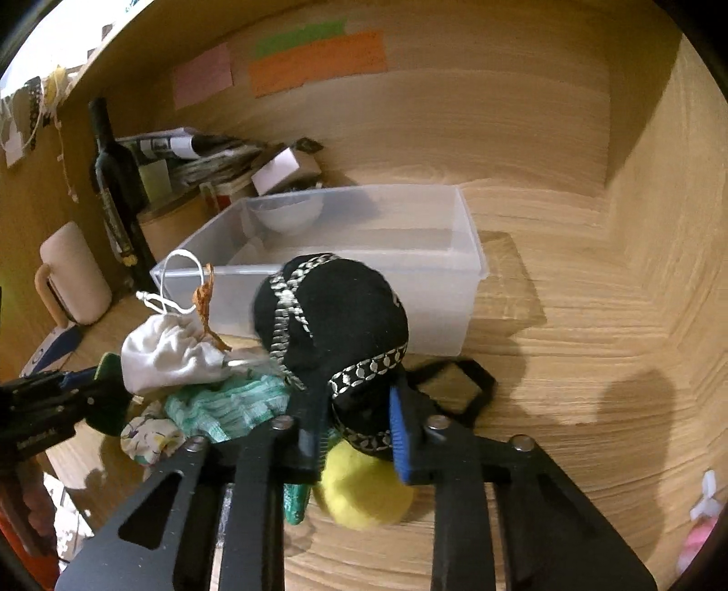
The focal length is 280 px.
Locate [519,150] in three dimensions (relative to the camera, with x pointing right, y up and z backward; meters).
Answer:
(0.213, 0.196, -0.283)

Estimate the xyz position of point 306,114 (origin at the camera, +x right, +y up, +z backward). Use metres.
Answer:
(-0.071, 0.263, -0.328)

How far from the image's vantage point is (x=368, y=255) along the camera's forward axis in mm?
305

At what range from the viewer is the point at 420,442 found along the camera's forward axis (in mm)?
71

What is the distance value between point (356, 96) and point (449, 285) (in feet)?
1.008

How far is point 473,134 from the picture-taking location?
29.1 centimetres

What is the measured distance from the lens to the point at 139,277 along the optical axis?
0.979 ft

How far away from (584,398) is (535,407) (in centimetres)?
4.1

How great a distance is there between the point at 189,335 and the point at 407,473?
14.9 centimetres

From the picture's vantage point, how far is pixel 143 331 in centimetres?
14.2

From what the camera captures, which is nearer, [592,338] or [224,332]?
[592,338]

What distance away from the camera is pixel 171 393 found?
13.0cm

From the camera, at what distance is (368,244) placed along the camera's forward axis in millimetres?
313

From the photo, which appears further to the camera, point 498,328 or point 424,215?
point 424,215

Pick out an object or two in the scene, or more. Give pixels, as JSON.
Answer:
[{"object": "single clear plastic bin", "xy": [464, 282]}]

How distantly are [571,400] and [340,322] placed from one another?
16.2cm

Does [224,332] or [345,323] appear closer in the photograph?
[345,323]

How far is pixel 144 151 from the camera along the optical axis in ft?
0.889
